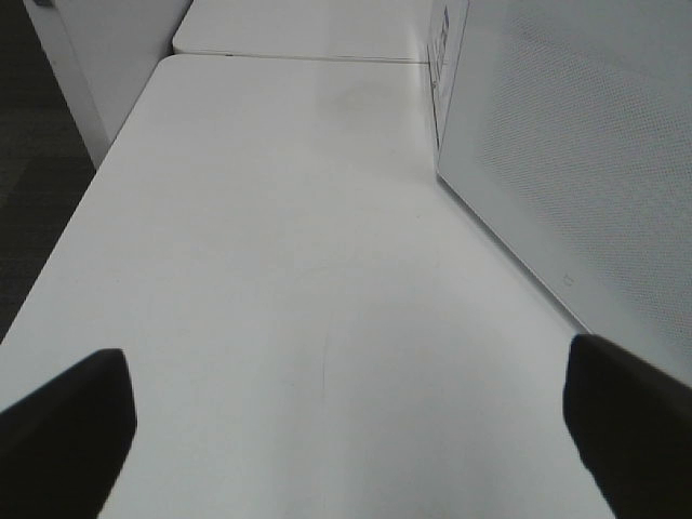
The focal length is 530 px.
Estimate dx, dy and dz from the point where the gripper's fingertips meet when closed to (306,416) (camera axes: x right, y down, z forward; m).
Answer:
(-0.026, 0.097, 0.259)

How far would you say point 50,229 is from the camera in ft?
4.824

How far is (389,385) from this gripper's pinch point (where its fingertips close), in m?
0.289

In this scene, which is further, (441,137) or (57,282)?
(441,137)

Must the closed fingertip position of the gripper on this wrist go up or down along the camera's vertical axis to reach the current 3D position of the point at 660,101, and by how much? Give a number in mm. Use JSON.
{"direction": "up", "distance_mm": 107}

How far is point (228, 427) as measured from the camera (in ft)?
1.228

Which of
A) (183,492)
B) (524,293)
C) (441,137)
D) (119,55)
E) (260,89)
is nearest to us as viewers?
(183,492)

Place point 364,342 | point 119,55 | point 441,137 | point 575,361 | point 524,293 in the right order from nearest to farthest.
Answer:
1. point 575,361
2. point 364,342
3. point 524,293
4. point 441,137
5. point 119,55

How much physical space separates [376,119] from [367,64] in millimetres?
124

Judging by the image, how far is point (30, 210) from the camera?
1.523m

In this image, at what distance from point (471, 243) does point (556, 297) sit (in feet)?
0.283

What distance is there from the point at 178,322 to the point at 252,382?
0.274 ft

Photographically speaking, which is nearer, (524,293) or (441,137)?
(524,293)

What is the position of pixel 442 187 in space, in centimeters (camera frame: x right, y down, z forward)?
(10.1, -5.0, 54.7)

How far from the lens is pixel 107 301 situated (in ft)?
1.467

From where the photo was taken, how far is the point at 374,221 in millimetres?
514

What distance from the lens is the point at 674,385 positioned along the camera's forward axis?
3.70 inches

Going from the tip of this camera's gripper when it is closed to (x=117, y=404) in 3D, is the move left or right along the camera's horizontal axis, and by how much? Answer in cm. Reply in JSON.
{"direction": "left", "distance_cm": 4.7}

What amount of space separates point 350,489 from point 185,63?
57.2 centimetres

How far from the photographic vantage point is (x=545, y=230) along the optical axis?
425 mm

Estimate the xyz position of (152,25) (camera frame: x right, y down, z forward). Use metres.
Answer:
(-0.241, -0.266, 0.681)

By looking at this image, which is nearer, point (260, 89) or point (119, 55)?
point (119, 55)

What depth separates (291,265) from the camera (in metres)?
0.474

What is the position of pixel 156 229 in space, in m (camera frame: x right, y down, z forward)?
(-0.177, -0.006, 0.504)

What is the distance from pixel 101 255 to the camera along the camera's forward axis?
18.95 inches

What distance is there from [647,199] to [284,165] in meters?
0.349

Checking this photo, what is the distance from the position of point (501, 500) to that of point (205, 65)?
60.3 centimetres
